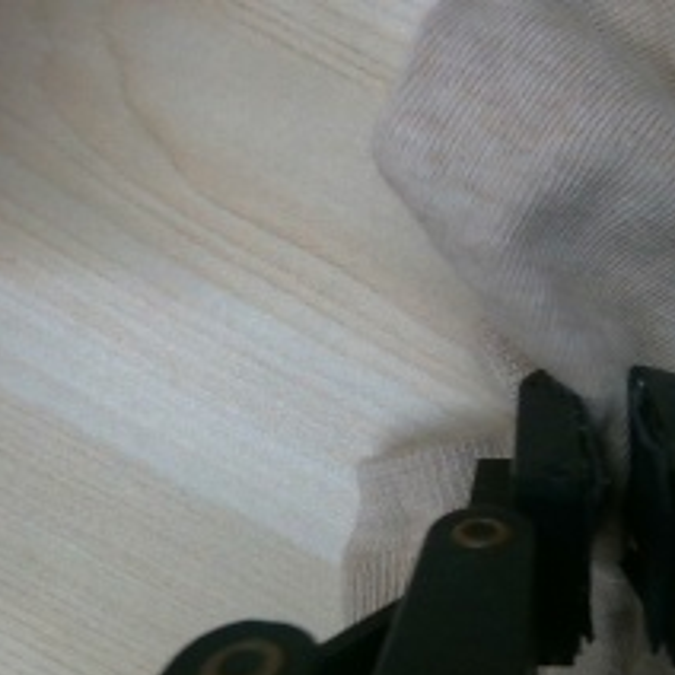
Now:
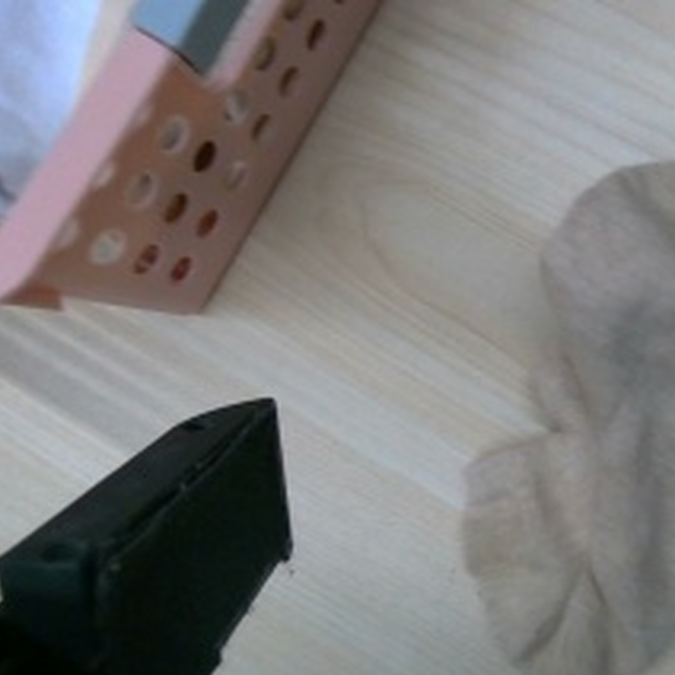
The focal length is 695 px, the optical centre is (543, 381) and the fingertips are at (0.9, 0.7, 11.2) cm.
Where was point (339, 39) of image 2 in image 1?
out of view
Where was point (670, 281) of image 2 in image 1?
[638, 164]
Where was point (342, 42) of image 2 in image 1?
out of view
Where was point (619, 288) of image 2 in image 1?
[532, 191]
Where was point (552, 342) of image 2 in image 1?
[457, 274]
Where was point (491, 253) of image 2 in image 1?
[348, 117]
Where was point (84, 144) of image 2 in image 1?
out of view
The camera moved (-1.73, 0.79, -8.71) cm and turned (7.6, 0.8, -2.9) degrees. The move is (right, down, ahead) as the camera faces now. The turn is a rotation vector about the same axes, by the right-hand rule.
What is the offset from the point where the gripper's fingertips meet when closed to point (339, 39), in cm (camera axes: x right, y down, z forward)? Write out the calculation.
Same point in image 1: out of view, so can't triangulate
Depth ≈ 19.9 cm
Right of the camera = (x − centre x) × depth ÷ focal length = (339 − 543) × 19.9 ÷ 695 = -5.8 cm
Down from the camera = (y − centre y) × depth ÷ focal length = (39 − 381) × 19.9 ÷ 695 = -9.8 cm
From the fingertips = (right, down, depth) − fingertips = (-5.8, -9.8, 19.9) − (0.9, 0.7, 11.2) = (-6.7, -10.5, 8.7) cm
Between the fingers? no
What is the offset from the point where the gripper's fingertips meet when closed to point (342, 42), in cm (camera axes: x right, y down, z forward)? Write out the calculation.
Same point in image 1: out of view, so can't triangulate
Depth ≈ 20.1 cm
Right of the camera = (x − centre x) × depth ÷ focal length = (342 − 543) × 20.1 ÷ 695 = -5.8 cm
Down from the camera = (y − centre y) × depth ÷ focal length = (42 − 381) × 20.1 ÷ 695 = -9.8 cm
From the fingertips = (right, down, depth) − fingertips = (-5.8, -9.8, 20.1) − (0.9, 0.7, 11.2) = (-6.7, -10.5, 8.9) cm
Between the fingers? no
